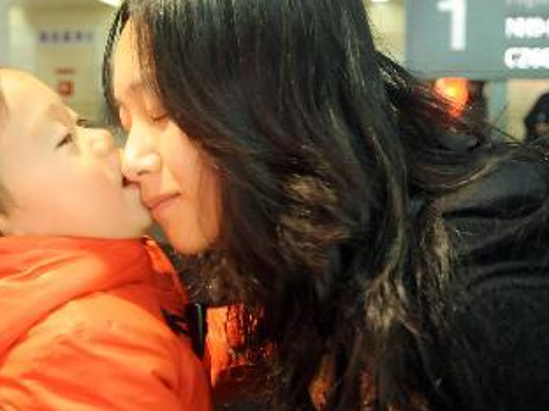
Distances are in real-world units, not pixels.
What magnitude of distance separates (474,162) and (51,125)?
438 mm

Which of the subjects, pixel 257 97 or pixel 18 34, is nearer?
pixel 257 97

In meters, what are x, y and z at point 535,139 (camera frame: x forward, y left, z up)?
(0.86, -0.23, 0.06)

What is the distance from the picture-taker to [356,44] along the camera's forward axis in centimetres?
74

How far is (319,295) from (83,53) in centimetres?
1222

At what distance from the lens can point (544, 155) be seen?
0.79m

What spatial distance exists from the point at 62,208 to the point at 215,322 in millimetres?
220

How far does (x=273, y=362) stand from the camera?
0.84 m

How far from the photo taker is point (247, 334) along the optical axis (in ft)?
2.92

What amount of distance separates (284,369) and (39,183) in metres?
0.34

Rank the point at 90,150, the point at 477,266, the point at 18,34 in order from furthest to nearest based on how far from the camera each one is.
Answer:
the point at 18,34 → the point at 90,150 → the point at 477,266

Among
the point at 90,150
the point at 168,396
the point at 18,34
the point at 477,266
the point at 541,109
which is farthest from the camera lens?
the point at 18,34

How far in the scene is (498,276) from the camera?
2.19ft

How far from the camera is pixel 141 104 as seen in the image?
2.50ft

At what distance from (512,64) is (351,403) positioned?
2.94 metres

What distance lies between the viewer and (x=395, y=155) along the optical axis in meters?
0.73

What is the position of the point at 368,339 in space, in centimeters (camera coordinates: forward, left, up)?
(68, -7, -10)

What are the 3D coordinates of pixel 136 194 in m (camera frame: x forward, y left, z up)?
(0.98, 0.14, 0.01)

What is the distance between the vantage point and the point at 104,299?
87 centimetres

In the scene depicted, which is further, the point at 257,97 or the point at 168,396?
the point at 168,396

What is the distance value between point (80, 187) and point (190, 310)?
0.18 metres

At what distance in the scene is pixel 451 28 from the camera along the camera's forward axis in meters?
3.41

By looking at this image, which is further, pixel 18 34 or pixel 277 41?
pixel 18 34
